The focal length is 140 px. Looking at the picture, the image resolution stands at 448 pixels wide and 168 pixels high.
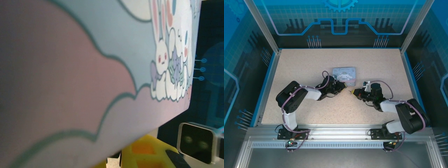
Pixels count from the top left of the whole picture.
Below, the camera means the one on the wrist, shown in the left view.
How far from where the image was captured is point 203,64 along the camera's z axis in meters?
0.553

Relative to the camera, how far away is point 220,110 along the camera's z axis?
0.516 meters

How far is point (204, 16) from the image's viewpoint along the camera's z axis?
56.2cm

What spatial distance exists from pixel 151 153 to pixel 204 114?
0.605 m

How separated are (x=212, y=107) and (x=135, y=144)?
0.603 meters

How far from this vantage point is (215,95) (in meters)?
0.527

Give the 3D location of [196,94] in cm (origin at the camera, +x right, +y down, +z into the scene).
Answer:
(35.1, 4.6, 55.8)

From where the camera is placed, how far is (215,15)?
0.543 m

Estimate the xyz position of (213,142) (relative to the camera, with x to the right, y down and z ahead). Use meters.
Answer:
(0.123, 0.070, 0.162)

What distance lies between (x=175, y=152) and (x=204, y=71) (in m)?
0.607

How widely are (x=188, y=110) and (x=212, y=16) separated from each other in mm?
395

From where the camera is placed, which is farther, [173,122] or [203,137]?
[173,122]

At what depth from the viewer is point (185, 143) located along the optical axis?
18.2 cm

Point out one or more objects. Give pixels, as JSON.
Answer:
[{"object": "pale blue patterned box", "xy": [105, 63]}]

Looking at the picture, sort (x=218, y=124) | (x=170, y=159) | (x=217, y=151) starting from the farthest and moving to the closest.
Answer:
(x=218, y=124) → (x=217, y=151) → (x=170, y=159)

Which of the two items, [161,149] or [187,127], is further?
[187,127]

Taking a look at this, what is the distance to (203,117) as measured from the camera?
542 millimetres

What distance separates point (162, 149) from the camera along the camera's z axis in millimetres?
61
